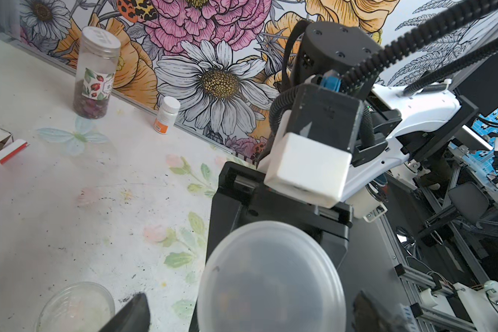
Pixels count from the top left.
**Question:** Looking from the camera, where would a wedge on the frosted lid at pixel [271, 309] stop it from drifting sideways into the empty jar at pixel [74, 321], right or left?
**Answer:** left

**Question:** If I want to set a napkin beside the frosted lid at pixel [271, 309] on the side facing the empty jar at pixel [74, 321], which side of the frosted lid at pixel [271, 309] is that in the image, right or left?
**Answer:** left

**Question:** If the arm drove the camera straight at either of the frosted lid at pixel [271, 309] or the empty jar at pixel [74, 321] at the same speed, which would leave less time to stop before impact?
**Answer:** the frosted lid

